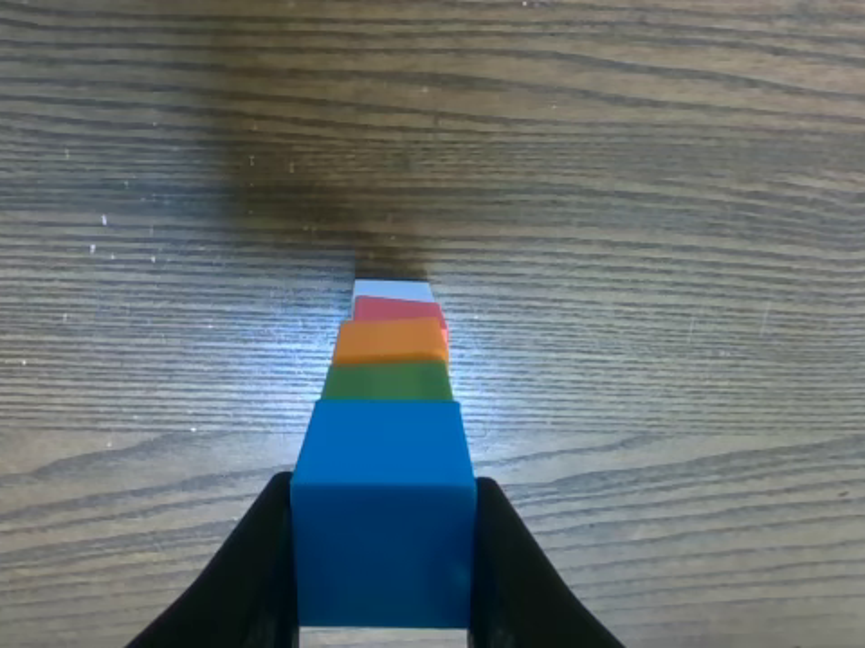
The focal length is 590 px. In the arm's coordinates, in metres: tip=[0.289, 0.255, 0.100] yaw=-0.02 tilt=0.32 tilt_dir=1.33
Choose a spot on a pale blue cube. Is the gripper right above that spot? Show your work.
Pale blue cube: pixel (391, 287)
Going straight down, the gripper lands at: (387, 504)
Gap right in the picture: about 0.003 m
Gap up in the picture: about 0.014 m
Picture right, in the arm's axes = (cos(yaw), sin(yaw)) = (cos(-0.02), sin(-0.02)) = (1.000, -0.020)
Picture up, in the arm's axes = (-sin(yaw), cos(yaw)) = (0.020, 1.000)
Move = gap right * picture right + gap up * picture up = 0.003 * (1.000, -0.020) + 0.014 * (0.020, 1.000) = (0.003, 0.014) m
New position = tip + move = (0.289, 0.255) + (0.003, 0.014) = (0.292, 0.269) m
Distance to move = sqrt(0.003^2 + 0.014^2) = 0.014 m
Lined up (within 0.02 m)? 0.014 < 0.02, so yes
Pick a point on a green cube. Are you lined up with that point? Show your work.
Green cube: pixel (386, 380)
Going straight down, the gripper lands at: (387, 504)
Gap right in the picture: about 0.001 m
Gap up in the picture: about 0.012 m
Picture right, in the arm's axes = (cos(yaw), sin(yaw)) = (cos(-0.02), sin(-0.02)) = (1.000, -0.020)
Picture up, in the arm's axes = (-sin(yaw), cos(yaw)) = (0.020, 1.000)
Move = gap right * picture right + gap up * picture up = 0.001 * (1.000, -0.020) + 0.012 * (0.020, 1.000) = (0.001, 0.012) m
New position = tip + move = (0.289, 0.255) + (0.001, 0.012) = (0.290, 0.267) m
Distance to move = sqrt(0.001^2 + 0.012^2) = 0.012 m
Lined up (within 0.02 m)? 0.012 < 0.02, so yes
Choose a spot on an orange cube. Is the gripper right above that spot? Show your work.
Orange cube: pixel (390, 339)
Going straight down, the gripper lands at: (387, 504)
Gap right in the picture: about 0.002 m
Gap up in the picture: about 0.013 m
Picture right, in the arm's axes = (cos(yaw), sin(yaw)) = (cos(-0.02), sin(-0.02)) = (1.000, -0.020)
Picture up, in the arm's axes = (-sin(yaw), cos(yaw)) = (0.020, 1.000)
Move = gap right * picture right + gap up * picture up = 0.002 * (1.000, -0.020) + 0.013 * (0.020, 1.000) = (0.002, 0.013) m
New position = tip + move = (0.289, 0.255) + (0.002, 0.013) = (0.291, 0.268) m
Distance to move = sqrt(0.002^2 + 0.013^2) = 0.013 m
Lined up (within 0.02 m)? 0.013 < 0.02, so yes
